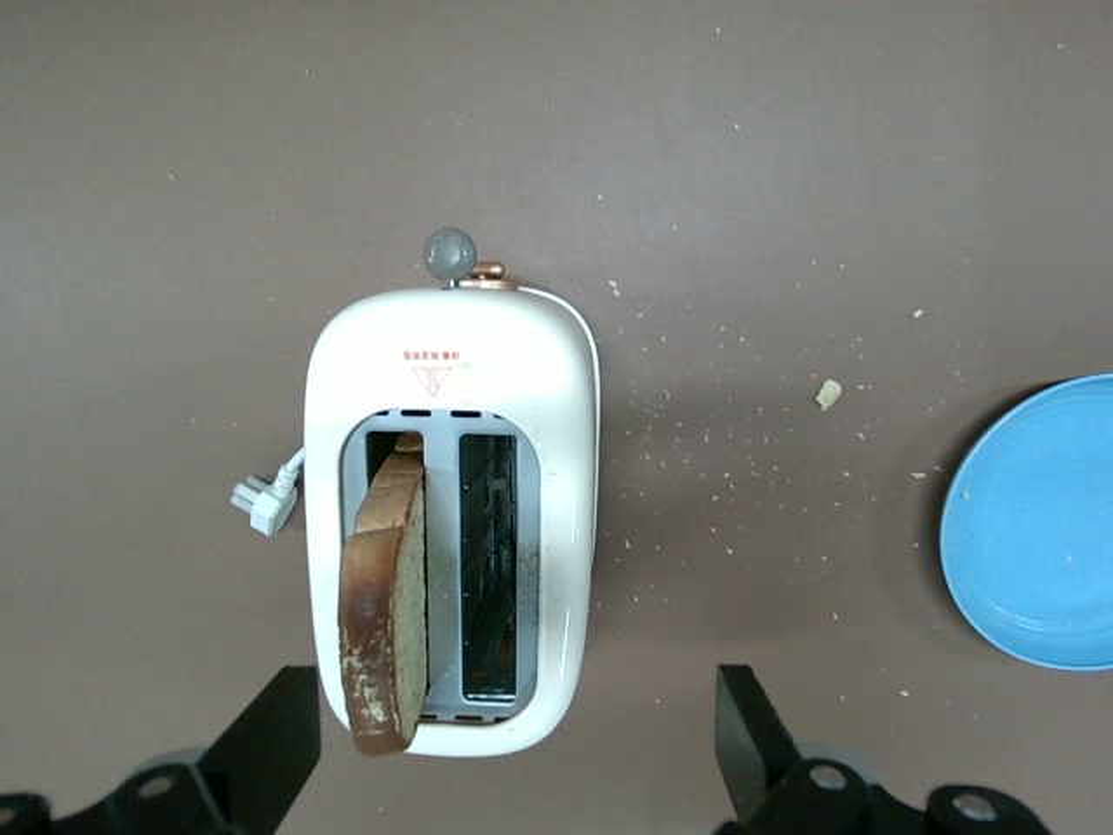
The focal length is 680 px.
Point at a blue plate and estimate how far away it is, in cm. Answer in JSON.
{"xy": [1026, 538], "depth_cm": 44.8}
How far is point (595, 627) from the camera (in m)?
0.481
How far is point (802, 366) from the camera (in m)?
0.440
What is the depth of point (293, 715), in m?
0.136
